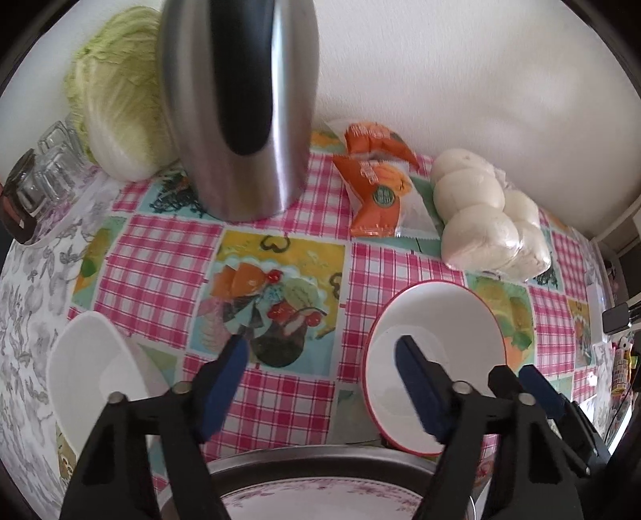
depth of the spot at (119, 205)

That's 22.0 cm.

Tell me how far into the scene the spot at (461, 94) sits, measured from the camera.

22.7 cm.

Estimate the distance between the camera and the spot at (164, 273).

The spot at (164, 273) sits about 19.4 cm away.

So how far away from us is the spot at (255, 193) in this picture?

Its depth is about 19.9 cm.

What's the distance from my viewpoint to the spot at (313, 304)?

Approximately 19.9 cm.

